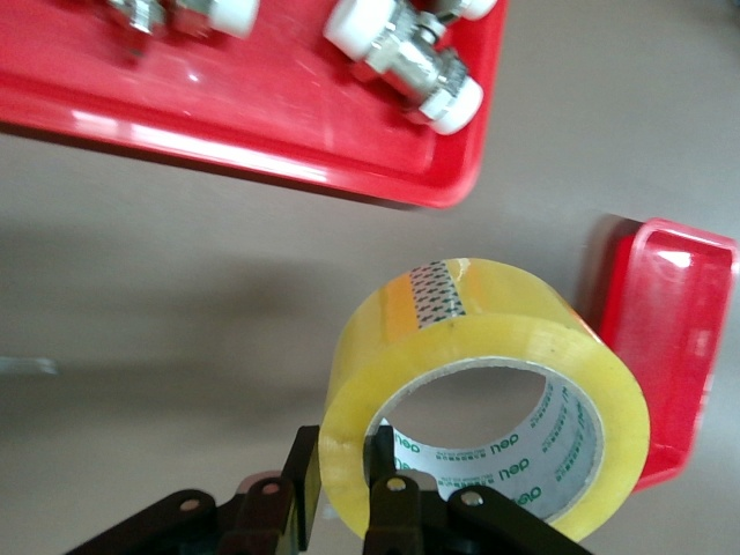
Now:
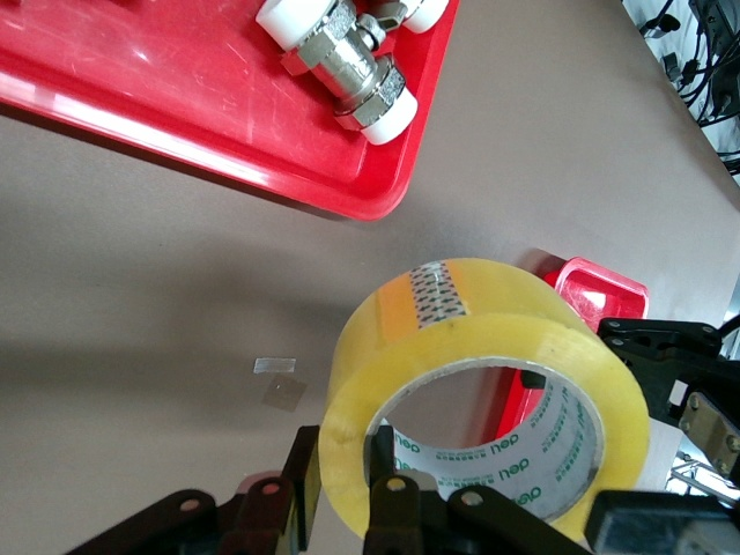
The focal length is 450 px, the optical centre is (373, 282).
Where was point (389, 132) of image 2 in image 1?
[455, 121]
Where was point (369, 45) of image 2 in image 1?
[430, 41]
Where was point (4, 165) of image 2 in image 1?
[137, 200]
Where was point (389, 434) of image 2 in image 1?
on the gripper
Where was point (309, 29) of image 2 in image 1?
[374, 37]
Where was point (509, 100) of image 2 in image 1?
[568, 67]
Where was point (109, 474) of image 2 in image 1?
[240, 456]
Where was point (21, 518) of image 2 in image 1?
hidden
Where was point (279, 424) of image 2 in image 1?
hidden
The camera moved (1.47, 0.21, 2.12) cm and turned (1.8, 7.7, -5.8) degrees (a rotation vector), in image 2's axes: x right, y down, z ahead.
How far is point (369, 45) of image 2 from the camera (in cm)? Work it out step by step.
Match in image 1: (430, 41)
Lens distortion: small
Corrected for the turn = (430, 41) rotated by (-1.8, -7.7, 5.8) degrees = (392, 65)
Parallax in x = 392 - 369 = 23 px
Pixels from centre = 392 - 373 = 19 px
Depth = (focal length * move right - pixels from centre * move ahead) / parallax = (450 * 1.47 - 19 * 2.12) / 23 = (661.5 - 40.28) / 23 = 621.22 / 23 = 27.0 cm
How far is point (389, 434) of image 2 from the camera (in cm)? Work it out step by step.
Match in image 1: it moves with the camera, so can't triangulate
Depth by eye ~ 15.3 cm
